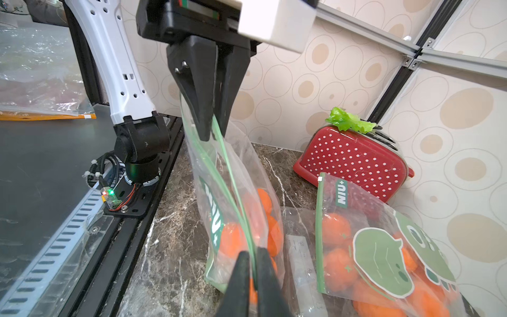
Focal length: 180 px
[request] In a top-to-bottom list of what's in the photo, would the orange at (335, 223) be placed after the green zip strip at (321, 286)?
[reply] no
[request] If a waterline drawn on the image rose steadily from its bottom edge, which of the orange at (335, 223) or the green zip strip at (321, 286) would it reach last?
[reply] the orange
